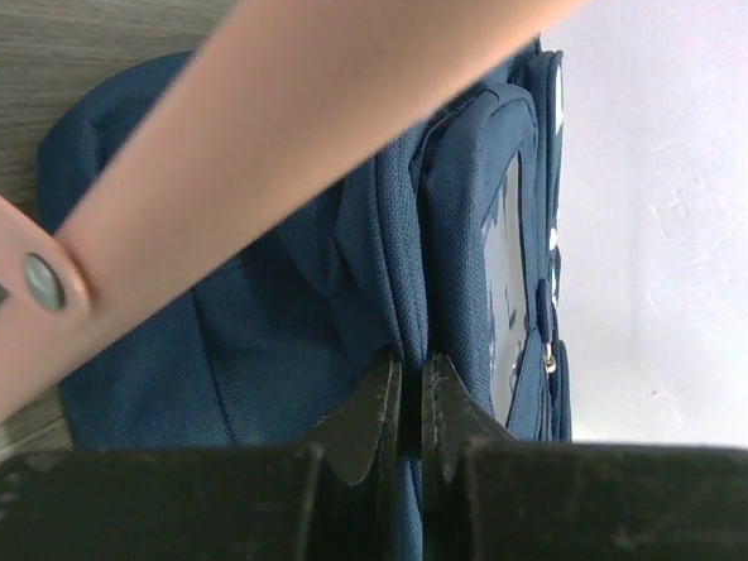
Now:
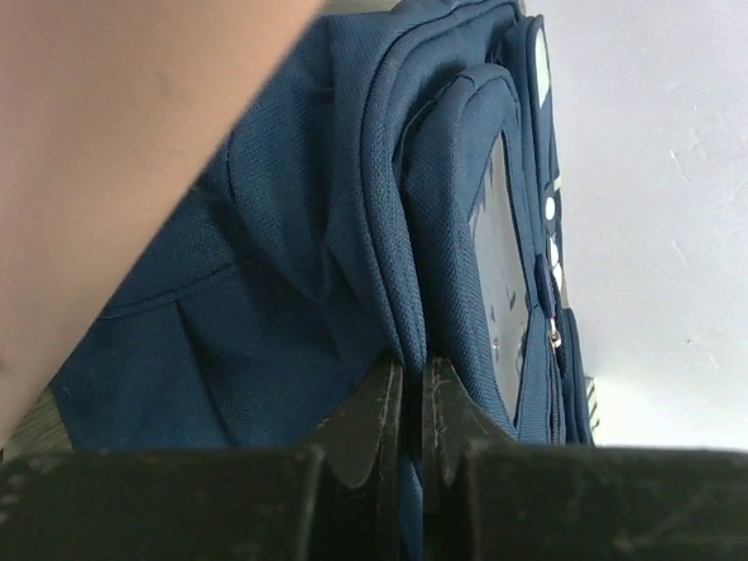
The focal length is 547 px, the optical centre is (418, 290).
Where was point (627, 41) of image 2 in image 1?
[622, 99]
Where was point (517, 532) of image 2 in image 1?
on the gripper
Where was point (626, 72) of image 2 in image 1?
[618, 128]
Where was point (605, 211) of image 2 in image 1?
[587, 258]
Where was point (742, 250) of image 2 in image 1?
[713, 308]
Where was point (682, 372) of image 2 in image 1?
[647, 423]
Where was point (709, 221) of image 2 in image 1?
[684, 277]
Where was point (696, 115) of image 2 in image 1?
[680, 175]
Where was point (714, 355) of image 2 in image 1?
[678, 409]
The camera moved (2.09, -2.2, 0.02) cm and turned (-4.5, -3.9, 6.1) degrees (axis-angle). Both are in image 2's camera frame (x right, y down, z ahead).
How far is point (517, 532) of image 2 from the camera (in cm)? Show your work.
Match in image 1: it moves with the camera, so can't triangulate
Depth ≈ 3.0 cm
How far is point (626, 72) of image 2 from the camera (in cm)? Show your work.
Match in image 1: (618, 128)
Lens distortion: small
Corrected for the turn = (618, 128) rotated by (4.5, 3.9, -6.1) degrees = (646, 51)
Parallax in y = 51 - 72 = -21 px
Pixels from centre = 51 - 290 = -239 px
Depth = (focal length · move down - pixels from centre · move ahead) / parallax = (547 · (-2.2) - (-239) · 0.02) / (-21) = (-1203.4 - (-4.78)) / (-21) = -1198.62 / (-21) = 57.1 cm
